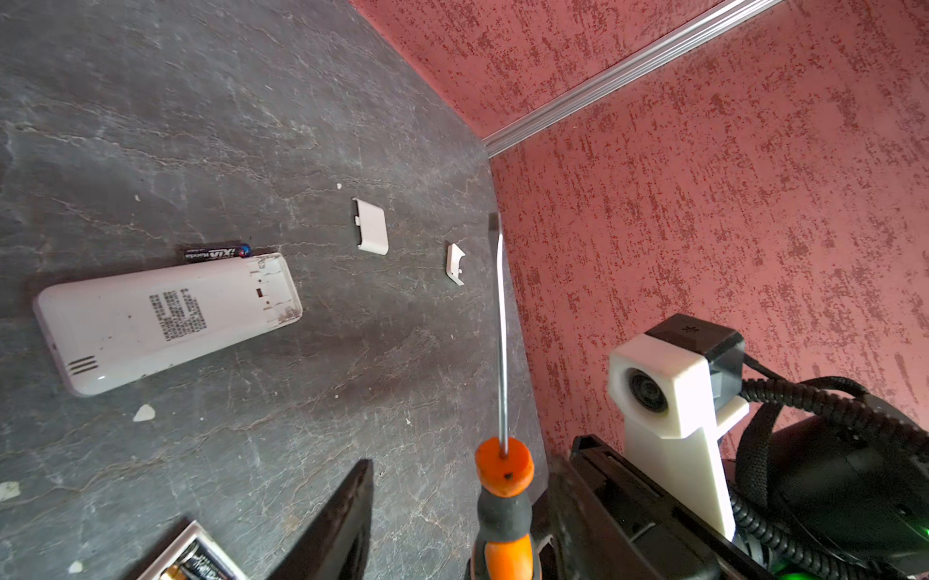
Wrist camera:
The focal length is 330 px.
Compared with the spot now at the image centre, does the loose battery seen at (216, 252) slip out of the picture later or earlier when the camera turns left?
Later.
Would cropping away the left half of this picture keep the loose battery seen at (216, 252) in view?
No.
